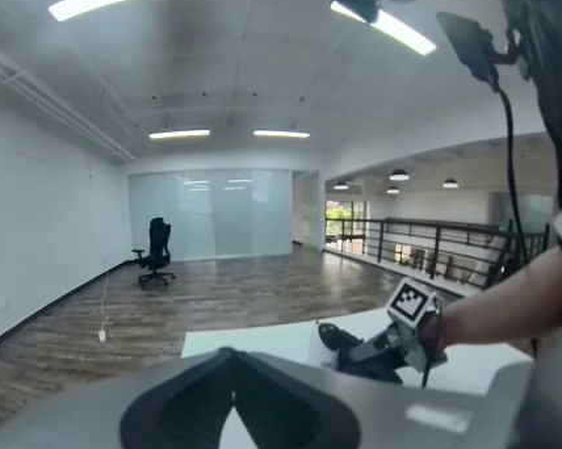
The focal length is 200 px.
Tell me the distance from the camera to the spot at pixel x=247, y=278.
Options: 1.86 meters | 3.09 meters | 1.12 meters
3.09 meters
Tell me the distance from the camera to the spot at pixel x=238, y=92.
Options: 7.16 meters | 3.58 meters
3.58 meters
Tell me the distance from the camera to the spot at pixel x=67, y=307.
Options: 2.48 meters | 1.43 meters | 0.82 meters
1.43 meters
